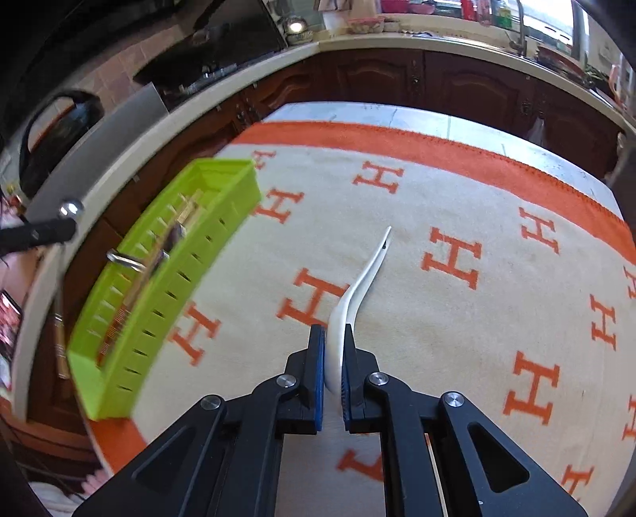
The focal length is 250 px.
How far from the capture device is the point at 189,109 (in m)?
0.344

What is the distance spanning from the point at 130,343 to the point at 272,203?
0.642 ft

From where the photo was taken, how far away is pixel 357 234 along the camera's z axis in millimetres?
201

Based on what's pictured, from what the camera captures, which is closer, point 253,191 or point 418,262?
point 418,262

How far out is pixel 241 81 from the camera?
416 millimetres

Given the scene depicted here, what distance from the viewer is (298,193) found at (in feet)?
0.798

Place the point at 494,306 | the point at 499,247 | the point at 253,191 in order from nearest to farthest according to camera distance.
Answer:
the point at 494,306 < the point at 499,247 < the point at 253,191

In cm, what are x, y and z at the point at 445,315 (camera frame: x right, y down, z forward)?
(7.9, 2.9, 15.1)

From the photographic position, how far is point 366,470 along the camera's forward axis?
110mm

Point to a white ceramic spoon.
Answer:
[359,286]

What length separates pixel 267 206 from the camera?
0.243 meters

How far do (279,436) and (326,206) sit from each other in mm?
197

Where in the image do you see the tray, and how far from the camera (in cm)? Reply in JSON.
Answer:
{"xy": [167, 278], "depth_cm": 17.5}

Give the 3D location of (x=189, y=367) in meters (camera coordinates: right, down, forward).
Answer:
(-0.114, 0.077, 0.165)

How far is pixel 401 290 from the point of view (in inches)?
6.59

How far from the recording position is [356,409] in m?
0.069

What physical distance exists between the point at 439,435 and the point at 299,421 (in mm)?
46

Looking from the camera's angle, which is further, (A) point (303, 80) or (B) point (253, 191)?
(A) point (303, 80)

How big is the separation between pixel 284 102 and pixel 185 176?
51.5 centimetres
